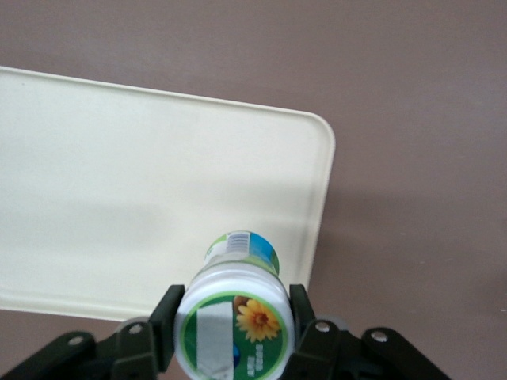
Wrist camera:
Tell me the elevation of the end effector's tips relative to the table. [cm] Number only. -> 19.6
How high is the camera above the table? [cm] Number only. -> 33.7
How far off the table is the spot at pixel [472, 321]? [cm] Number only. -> 0.0
